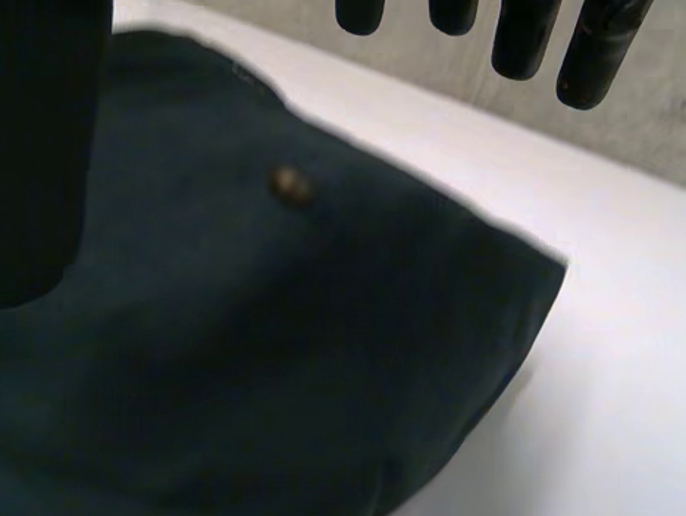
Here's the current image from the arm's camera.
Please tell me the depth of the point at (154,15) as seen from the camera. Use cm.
78.3 cm
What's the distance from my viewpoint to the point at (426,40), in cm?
68.9 cm
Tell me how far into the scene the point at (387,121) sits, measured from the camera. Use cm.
58.3 cm
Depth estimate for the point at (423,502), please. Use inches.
9.7 in
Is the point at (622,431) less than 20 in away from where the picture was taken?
yes
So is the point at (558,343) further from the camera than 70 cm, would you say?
no
